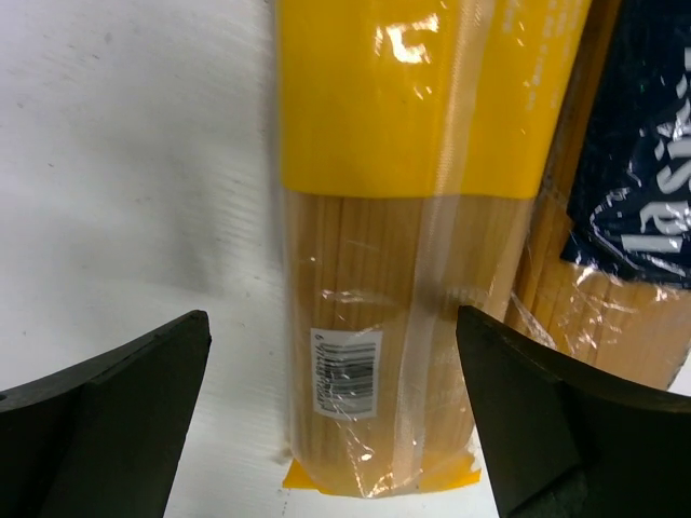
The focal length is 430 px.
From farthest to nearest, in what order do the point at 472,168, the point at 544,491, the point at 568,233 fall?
the point at 568,233 → the point at 472,168 → the point at 544,491

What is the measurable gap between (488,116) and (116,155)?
113 mm

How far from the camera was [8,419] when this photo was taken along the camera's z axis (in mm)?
61

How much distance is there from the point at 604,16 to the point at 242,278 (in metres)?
0.137

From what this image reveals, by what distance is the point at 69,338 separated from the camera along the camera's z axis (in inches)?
6.53

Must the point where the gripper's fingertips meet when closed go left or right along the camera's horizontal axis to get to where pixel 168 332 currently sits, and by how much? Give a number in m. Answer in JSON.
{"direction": "left", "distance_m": 0.044}

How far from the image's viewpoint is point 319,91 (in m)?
0.108

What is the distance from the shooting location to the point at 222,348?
175mm

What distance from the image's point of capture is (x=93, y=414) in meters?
0.081

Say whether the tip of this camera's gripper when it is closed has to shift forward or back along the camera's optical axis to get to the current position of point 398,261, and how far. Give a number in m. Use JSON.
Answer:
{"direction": "back", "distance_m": 0.024}

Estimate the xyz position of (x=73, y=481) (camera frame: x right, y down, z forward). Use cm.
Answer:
(-4.9, 3.9, 7.5)

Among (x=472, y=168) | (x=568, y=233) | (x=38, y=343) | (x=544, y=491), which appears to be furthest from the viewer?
(x=38, y=343)

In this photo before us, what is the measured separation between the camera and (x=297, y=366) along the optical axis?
6.15 inches

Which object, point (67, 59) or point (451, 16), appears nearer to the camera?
point (451, 16)

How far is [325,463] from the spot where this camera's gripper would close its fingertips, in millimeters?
65

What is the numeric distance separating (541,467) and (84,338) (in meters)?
0.165

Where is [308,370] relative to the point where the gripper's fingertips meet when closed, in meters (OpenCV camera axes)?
(-0.009, 0.019, 0.001)

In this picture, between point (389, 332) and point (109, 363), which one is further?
point (389, 332)

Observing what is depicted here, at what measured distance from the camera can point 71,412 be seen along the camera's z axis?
0.075 meters

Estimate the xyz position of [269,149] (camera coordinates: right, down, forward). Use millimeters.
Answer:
(-25, -37, 138)

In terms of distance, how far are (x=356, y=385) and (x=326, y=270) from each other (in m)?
0.043

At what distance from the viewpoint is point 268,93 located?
130 millimetres

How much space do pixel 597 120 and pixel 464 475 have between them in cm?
15.5

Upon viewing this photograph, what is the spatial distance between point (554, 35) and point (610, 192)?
0.050 meters

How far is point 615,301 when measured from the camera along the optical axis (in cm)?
14.5

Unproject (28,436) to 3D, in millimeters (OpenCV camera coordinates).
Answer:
(-49, 27, 65)

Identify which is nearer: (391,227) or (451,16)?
(451,16)
